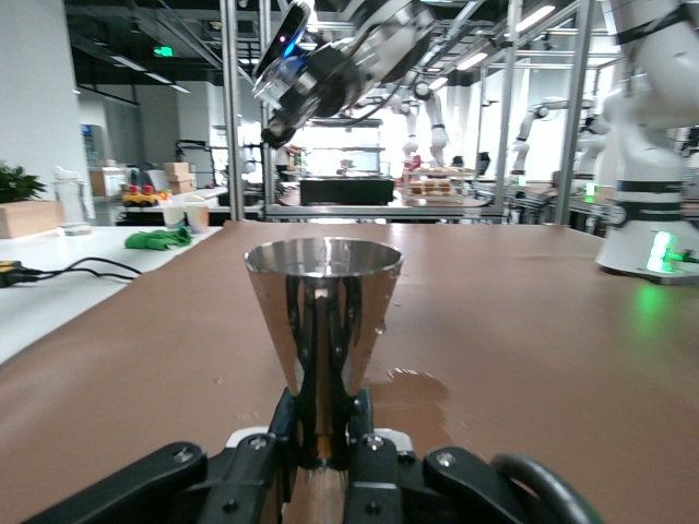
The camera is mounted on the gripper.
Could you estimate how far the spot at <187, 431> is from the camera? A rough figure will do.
0.35 m

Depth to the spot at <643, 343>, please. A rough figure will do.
0.54 m

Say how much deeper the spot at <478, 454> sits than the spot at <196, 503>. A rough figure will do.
0.22 m

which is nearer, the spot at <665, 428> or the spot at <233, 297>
the spot at <665, 428>

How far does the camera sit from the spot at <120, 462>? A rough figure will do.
0.32 m

